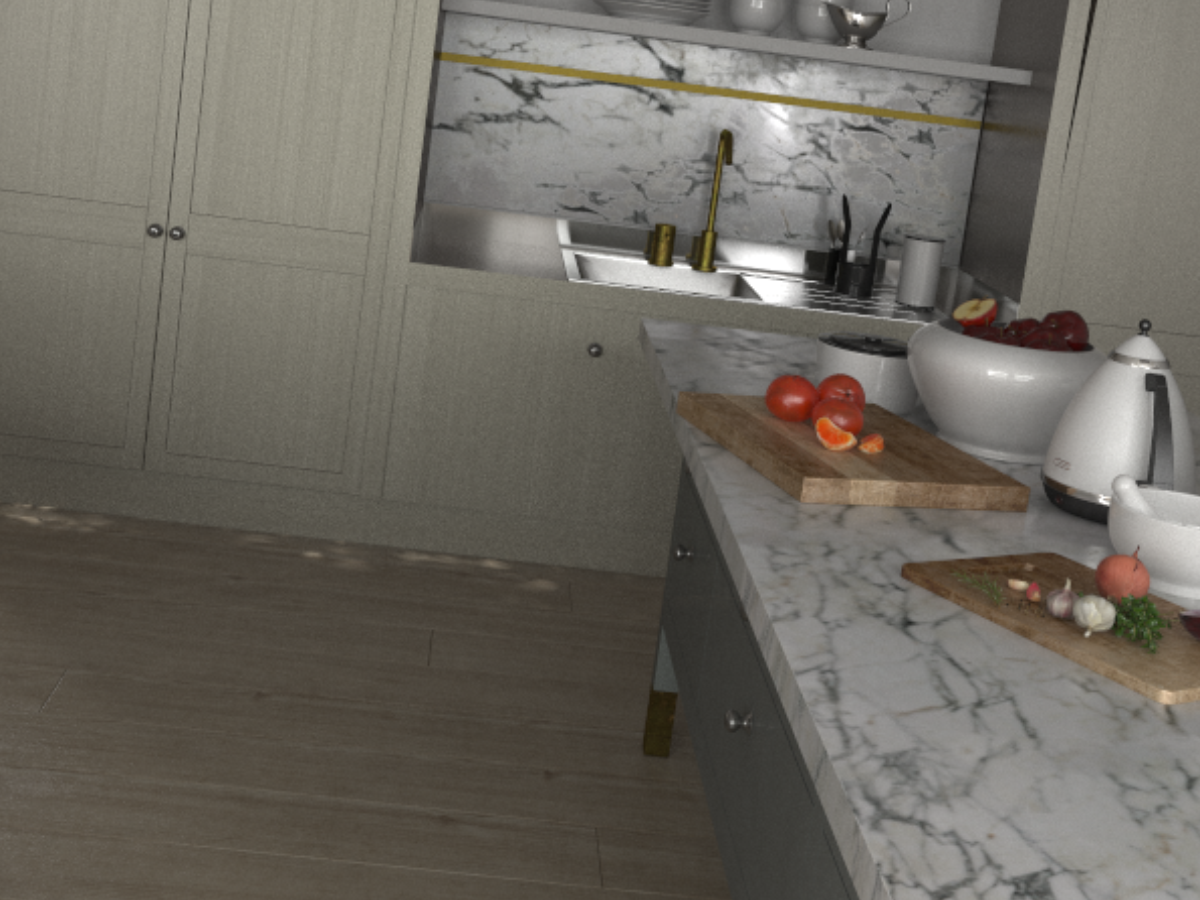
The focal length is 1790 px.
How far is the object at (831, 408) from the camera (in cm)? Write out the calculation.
Edges: (769, 385), (882, 450)
Physical span ≈ 16.2 cm
Span in the image = √((882 − 769)² + (450 − 385)²) = 130 px
Distance = focal length × physical span ÷ span in the image = 1790 × 16.2 ÷ 130 = 223.1 cm
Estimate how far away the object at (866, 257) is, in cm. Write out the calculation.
Edges: (833, 245), (942, 264)
Physical span ≈ 26.0 cm
Span in the image = √((942 − 833)² + (264 − 245)²) = 111 px
Distance = focal length × physical span ÷ span in the image = 1790 × 26.0 ÷ 111 = 419.3 cm
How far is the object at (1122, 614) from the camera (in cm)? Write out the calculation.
Edges: (952, 574), (1170, 628)
Physical span ≈ 21.1 cm
Span in the image = √((1170 − 952)² + (628 − 574)²) = 225 px
Distance = focal length × physical span ÷ span in the image = 1790 × 21.1 ÷ 225 = 167.9 cm
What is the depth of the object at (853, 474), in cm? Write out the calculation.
Edges: (678, 400), (1026, 505)
Physical span ≈ 45.1 cm
Span in the image = √((1026 − 678)² + (505 − 400)²) = 363 px
Distance = focal length × physical span ÷ span in the image = 1790 × 45.1 ÷ 363 = 222.4 cm
